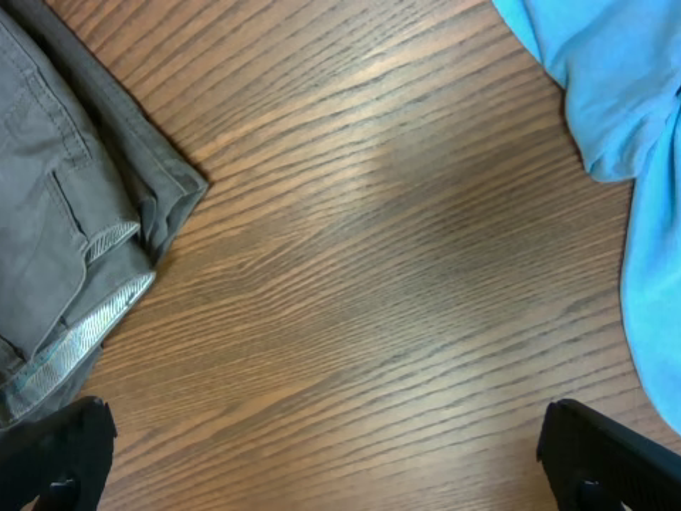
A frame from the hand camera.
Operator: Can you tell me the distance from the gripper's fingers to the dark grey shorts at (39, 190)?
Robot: 28.4 centimeters.
